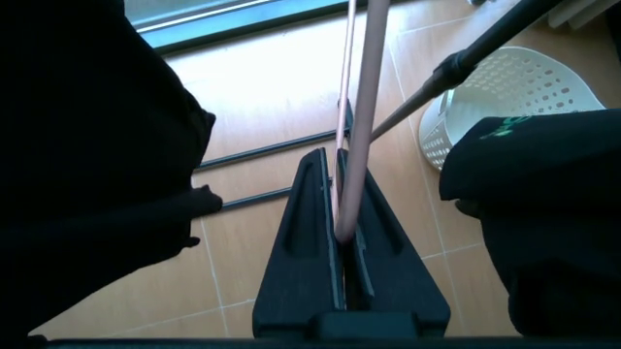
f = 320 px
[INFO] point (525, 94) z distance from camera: 103.3cm
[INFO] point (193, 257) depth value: 115.9cm
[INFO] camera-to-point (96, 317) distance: 115.6cm
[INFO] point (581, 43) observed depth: 121.9cm
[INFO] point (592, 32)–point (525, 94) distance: 52.7cm
